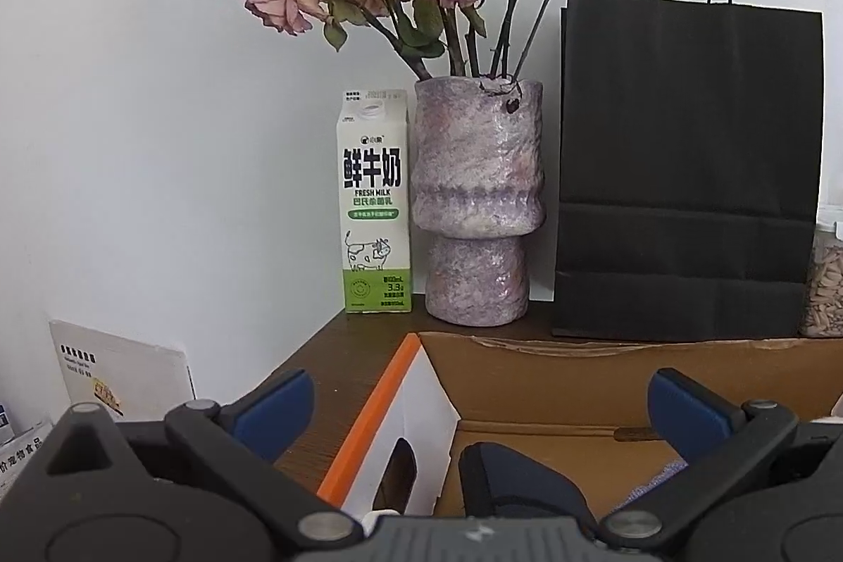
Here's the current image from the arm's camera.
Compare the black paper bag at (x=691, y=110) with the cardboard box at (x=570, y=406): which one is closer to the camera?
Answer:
the cardboard box
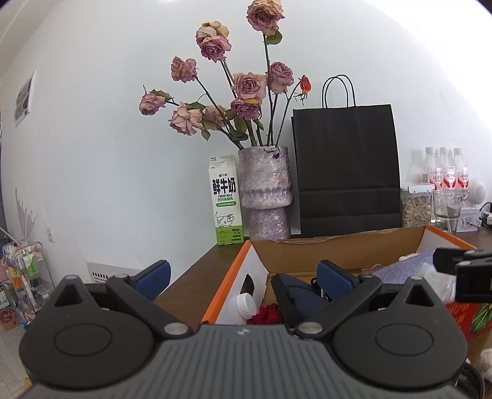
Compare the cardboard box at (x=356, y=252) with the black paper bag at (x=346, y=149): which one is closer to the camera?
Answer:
the cardboard box
